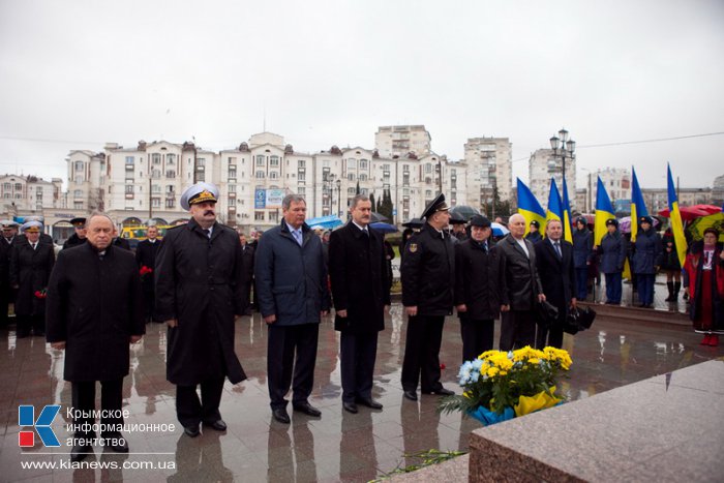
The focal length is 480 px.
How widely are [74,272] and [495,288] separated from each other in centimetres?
445

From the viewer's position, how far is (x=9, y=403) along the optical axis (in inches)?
196

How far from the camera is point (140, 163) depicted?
7888cm

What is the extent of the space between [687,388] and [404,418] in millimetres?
2371

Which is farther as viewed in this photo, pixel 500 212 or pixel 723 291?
pixel 500 212

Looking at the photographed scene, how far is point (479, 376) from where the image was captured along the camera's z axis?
3.47 m

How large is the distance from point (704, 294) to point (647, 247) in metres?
3.13

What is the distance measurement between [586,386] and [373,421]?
279 cm

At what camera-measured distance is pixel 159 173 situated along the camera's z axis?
259 ft

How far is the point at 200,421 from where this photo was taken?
4.32 meters

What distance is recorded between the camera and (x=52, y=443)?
3982mm

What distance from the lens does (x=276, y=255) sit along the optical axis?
15.7ft

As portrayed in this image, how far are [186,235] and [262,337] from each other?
445 cm

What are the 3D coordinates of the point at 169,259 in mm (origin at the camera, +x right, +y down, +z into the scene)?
(-1704, 155, 4262)

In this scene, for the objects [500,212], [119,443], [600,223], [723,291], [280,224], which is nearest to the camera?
[119,443]

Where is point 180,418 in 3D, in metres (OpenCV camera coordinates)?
(-1.61, 1.57, 4.27)

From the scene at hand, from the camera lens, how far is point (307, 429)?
4324mm

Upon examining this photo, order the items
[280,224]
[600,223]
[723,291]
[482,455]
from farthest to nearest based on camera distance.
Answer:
[600,223] → [723,291] → [280,224] → [482,455]

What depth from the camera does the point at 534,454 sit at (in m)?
2.26

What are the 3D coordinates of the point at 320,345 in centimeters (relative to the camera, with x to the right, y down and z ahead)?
(-68, 170, 783)

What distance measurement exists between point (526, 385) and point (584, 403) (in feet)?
1.72

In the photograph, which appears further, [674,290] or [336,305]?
[674,290]
